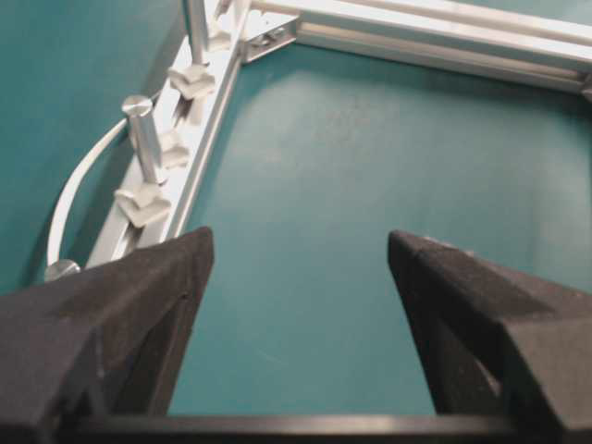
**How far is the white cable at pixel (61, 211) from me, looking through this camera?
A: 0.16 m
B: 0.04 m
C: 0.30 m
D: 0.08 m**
C

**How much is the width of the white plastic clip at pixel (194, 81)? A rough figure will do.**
0.02 m

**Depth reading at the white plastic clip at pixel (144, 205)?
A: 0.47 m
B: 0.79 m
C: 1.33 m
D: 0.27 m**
D

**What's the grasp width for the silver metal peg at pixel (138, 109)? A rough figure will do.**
0.01 m

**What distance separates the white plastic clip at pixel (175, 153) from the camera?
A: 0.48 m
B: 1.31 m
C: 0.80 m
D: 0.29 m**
D

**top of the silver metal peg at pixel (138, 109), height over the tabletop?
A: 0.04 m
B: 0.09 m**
B

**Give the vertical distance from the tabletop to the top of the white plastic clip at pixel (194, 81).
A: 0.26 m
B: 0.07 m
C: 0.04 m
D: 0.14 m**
C

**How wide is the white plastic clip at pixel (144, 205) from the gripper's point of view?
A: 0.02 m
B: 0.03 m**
A

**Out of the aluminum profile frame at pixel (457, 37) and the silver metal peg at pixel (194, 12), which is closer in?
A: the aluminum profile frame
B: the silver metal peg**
B

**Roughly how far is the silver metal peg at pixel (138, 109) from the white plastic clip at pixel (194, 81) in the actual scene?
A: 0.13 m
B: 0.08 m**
B

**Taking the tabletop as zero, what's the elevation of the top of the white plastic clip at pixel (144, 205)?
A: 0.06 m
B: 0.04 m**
B

